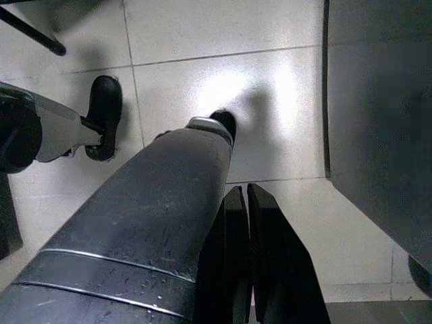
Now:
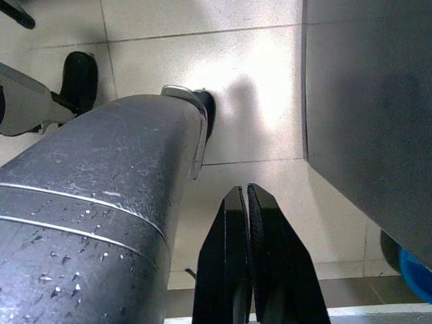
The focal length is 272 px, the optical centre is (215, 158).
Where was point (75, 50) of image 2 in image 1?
[102, 74]
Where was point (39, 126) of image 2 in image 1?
[69, 150]
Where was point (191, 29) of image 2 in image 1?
[212, 52]
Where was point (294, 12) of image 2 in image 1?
[314, 33]
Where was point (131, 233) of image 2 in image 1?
[188, 302]
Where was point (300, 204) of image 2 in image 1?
[322, 223]
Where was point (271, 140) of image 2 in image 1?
[291, 158]
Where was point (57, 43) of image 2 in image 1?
[84, 68]
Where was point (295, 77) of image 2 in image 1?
[316, 97]
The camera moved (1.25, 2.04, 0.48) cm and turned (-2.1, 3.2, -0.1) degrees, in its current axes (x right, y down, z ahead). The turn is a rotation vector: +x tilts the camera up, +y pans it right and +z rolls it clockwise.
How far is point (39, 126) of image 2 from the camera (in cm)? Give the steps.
In image 1: (69, 150)
Lens distortion: small
With the camera's turn undone = (69, 150) rotated by (2.1, -3.2, 0.1) degrees = (49, 139)
Parallax in y = 139 - 126 = 13 px
Pixels from centre = 139 - 158 = -19 px
Depth = (focal length * move down - pixels from centre * move ahead) / parallax = (272 * 2.04 - (-19) * 0.48) / 13 = (554.88 - (-9.12)) / 13 = 564 / 13 = 43.4 cm
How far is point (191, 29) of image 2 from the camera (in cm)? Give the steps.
In image 1: (212, 52)
Lens distortion: small
With the camera's turn undone = (212, 52) rotated by (2.1, -3.2, 0.1) degrees = (197, 40)
Parallax in y = 40 - 29 = 11 px
Pixels from centre = 40 - 158 = -118 px
Depth = (focal length * move down - pixels from centre * move ahead) / parallax = (272 * 2.04 - (-118) * 0.48) / 11 = (554.88 - (-56.64)) / 11 = 611.52 / 11 = 55.6 cm
